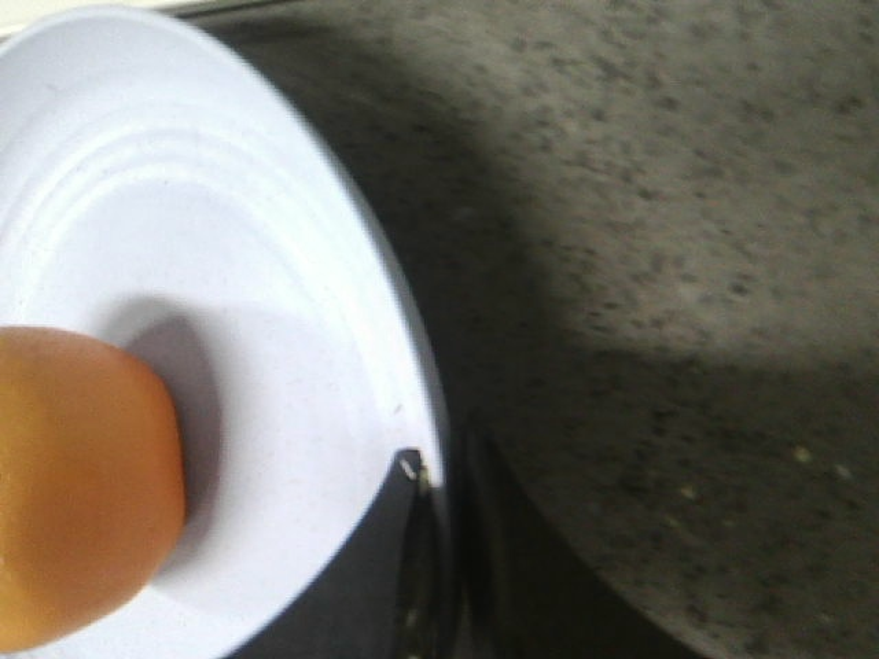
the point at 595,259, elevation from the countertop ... 0.0 in.
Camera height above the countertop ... 5.7 in.
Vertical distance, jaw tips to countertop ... 1.5 in.
